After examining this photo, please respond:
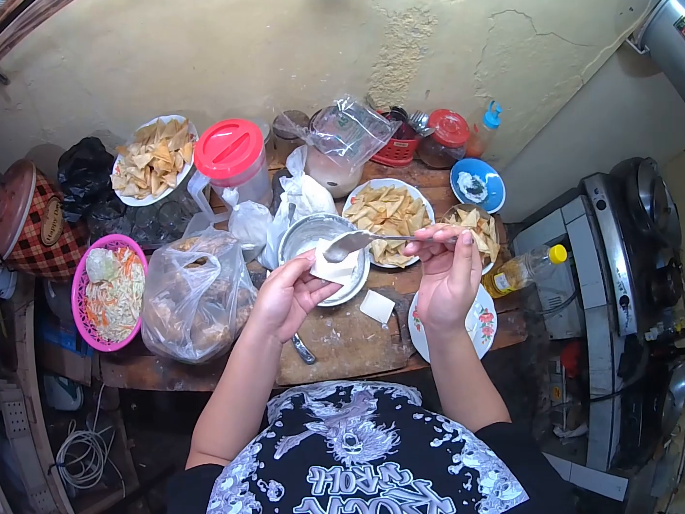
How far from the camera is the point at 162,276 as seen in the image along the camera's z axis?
0.475 meters

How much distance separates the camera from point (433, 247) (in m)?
0.328

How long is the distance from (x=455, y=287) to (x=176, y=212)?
1.944 ft

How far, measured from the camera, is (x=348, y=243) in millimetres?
329

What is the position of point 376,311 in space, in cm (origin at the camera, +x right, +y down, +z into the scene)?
(7.1, 11.4, 62.0)

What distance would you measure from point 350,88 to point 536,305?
157.5 centimetres

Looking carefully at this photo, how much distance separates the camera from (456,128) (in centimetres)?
62.9

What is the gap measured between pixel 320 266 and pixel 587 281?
4.195ft

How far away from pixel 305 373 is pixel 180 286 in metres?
0.299

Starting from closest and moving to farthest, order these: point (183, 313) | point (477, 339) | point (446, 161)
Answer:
point (183, 313), point (477, 339), point (446, 161)

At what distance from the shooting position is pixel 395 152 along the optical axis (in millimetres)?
697

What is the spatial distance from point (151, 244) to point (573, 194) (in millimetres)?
1641

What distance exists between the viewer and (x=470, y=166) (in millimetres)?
702

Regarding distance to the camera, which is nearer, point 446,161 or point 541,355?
point 446,161

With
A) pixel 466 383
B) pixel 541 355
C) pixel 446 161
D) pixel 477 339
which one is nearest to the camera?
pixel 466 383

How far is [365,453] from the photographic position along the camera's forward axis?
0.247 metres

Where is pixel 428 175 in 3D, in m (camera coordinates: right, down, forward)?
(0.225, -0.215, 0.749)

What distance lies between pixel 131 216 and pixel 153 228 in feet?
0.271

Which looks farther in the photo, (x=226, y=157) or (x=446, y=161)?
(x=446, y=161)

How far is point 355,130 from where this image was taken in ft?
1.673

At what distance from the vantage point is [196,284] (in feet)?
1.512

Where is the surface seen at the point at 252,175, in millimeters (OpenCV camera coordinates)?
(-164, -147, 516)

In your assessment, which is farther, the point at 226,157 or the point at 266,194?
the point at 266,194
